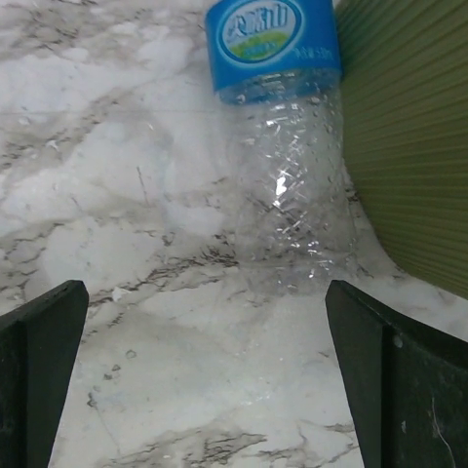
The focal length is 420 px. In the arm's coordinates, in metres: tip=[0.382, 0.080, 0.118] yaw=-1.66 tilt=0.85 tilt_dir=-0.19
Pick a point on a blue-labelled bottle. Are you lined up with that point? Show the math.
Blue-labelled bottle: at (273, 39)
Where the gripper would land if lowered straight down: (190, 261)
Gap right in the image: about 0.037 m
Gap up in the image: about 0.108 m
Image right, in the arm's axes = (cos(yaw), sin(yaw)) = (cos(-1.66), sin(-1.66)) = (-0.089, -0.996)
Image up, in the arm's axes = (-sin(yaw), cos(yaw)) = (0.996, -0.089)
Move = gap right * image right + gap up * image up = 0.037 * (-0.089, -0.996) + 0.108 * (0.996, -0.089) = (0.104, -0.046) m
New position = tip + move = (0.382, 0.080) + (0.104, -0.046) = (0.486, 0.034) m
Length of the move = sqrt(0.104^2 + (-0.046)^2) = 0.114 m
Lined up (within 0.02 m)? 0.114 >= 0.02, so no
